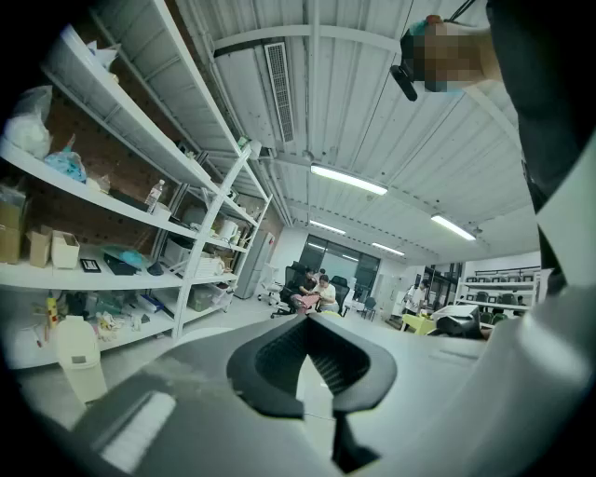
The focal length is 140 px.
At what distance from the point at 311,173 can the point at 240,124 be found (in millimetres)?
1499

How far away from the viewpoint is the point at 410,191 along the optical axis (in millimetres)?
1941

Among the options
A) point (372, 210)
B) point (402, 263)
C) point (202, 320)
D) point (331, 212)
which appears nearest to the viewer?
point (202, 320)

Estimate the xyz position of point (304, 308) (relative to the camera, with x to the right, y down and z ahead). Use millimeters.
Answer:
(40, 971, 1931)

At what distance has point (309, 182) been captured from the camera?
2.824 meters

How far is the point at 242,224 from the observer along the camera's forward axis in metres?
2.369

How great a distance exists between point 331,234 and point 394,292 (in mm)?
3250

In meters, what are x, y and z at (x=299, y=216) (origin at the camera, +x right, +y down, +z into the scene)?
(-0.095, -0.866, 4.730)

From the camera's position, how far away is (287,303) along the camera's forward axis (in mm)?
2248

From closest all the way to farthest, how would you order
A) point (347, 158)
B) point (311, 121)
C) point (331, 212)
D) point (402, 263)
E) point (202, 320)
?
point (202, 320)
point (311, 121)
point (347, 158)
point (331, 212)
point (402, 263)

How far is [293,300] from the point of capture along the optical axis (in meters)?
1.980

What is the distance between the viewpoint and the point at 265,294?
2998mm

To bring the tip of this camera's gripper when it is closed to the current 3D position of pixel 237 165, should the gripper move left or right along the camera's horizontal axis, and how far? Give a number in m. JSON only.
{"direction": "left", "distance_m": 0.594}

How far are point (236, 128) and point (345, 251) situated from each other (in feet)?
15.492

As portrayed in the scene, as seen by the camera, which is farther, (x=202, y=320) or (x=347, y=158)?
(x=347, y=158)

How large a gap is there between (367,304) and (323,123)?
16.255 feet

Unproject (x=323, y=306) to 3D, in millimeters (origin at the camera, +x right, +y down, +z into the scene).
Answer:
(358, 1091, 2225)

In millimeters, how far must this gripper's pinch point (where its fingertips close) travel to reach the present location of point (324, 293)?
2334

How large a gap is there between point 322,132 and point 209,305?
256.6 cm

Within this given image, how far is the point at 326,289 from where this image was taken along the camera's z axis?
7.620ft

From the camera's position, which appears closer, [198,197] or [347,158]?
[198,197]

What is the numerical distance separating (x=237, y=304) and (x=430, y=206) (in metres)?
3.824

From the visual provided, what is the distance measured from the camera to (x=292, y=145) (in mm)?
2005

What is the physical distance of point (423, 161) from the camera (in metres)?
1.343

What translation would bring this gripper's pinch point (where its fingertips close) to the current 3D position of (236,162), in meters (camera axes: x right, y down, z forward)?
(-0.599, -0.765, 0.983)

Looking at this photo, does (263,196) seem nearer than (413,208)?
Yes

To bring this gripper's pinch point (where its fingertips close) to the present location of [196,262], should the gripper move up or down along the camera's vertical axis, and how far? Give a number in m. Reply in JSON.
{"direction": "down", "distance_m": 0.116}
